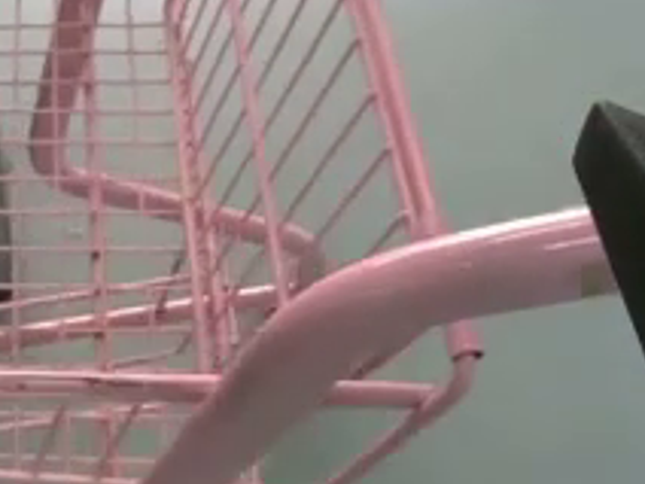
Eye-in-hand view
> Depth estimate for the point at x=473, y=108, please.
1.371 metres
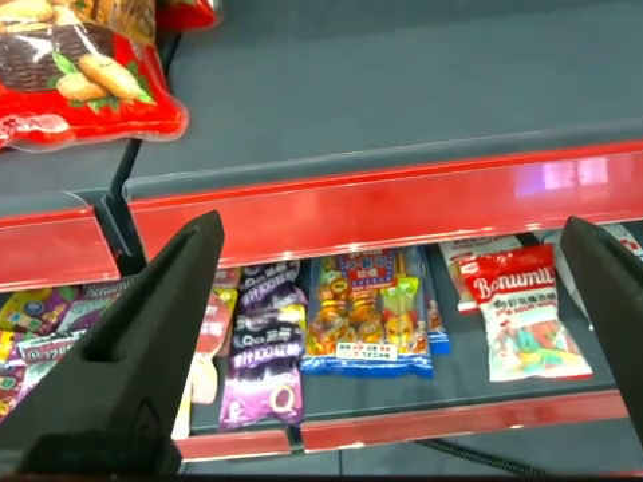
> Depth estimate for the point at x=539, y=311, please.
0.504 metres
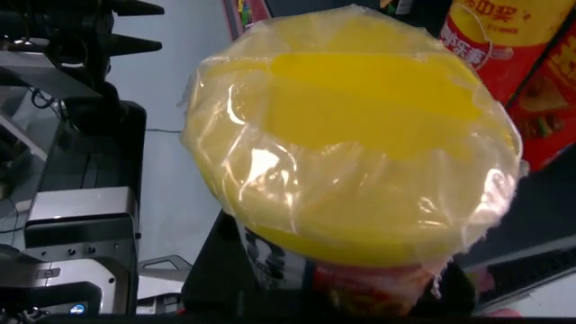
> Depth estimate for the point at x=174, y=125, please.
1.577 metres
